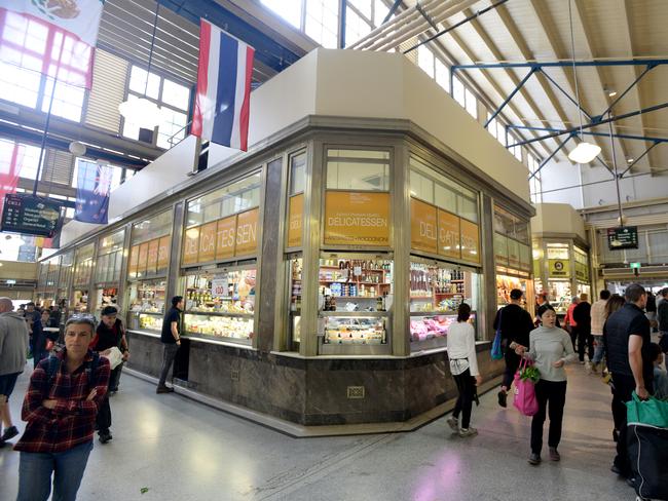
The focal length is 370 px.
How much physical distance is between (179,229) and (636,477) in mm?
8428

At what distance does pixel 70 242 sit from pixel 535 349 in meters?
19.2

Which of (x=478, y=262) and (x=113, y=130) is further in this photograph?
(x=113, y=130)

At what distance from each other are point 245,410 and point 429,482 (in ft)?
9.80

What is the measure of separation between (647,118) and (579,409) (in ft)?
41.6

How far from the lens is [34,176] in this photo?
55.5 ft

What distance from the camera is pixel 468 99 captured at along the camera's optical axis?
12359 mm

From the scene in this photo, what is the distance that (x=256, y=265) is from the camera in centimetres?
598

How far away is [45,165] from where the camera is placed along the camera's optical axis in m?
17.1

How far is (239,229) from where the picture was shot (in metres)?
6.57

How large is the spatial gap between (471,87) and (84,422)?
13.7m

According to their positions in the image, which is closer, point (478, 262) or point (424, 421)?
point (424, 421)

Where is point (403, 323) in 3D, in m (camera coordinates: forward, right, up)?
(5.04, 0.95, -1.01)

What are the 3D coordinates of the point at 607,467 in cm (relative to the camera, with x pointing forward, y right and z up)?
(358, 268, -212)

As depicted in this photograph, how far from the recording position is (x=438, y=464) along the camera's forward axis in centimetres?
367

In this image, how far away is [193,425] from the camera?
4.95 metres

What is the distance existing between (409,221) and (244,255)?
288 cm

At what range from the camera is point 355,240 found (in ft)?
17.1

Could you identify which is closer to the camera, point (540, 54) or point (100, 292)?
point (540, 54)

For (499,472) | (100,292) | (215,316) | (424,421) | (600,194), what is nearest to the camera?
(499,472)

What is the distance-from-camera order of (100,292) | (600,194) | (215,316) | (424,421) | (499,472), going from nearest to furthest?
(499,472) → (424,421) → (215,316) → (100,292) → (600,194)

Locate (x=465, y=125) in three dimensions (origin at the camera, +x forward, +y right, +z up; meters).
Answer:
(7.16, 2.56, 2.44)

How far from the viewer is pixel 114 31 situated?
9789mm
